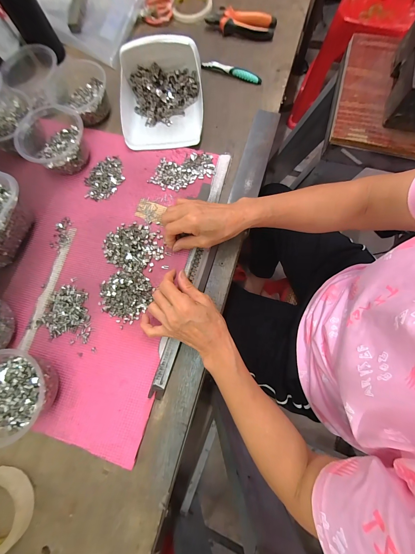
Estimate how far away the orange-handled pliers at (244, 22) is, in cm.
50.0
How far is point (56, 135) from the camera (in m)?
0.391
